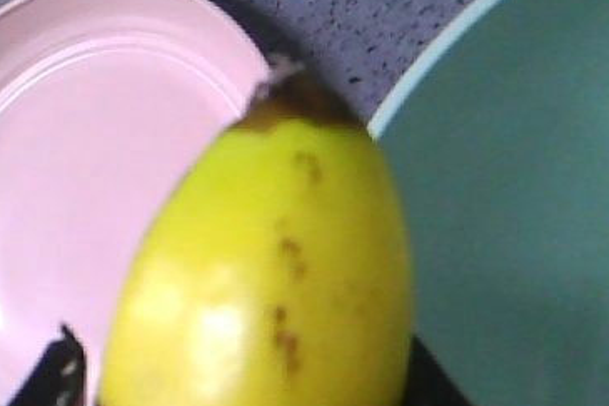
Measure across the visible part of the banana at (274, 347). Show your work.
Physical size ≈ 3.3 cm
Edge pixels: (116, 316), (404, 373)
Apparent size = sqrt((404 - 116)^2 + (373 - 316)^2) = 294 px
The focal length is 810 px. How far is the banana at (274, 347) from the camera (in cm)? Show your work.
Depth = focal length * physical size / apparent size = 810 * 3.3 / 294 = 9.1 cm
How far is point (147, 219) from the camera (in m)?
0.292
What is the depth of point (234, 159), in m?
0.093
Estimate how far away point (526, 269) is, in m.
0.193
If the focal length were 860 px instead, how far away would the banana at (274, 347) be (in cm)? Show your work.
Depth = focal length * physical size / apparent size = 860 * 3.3 / 294 = 9.7 cm
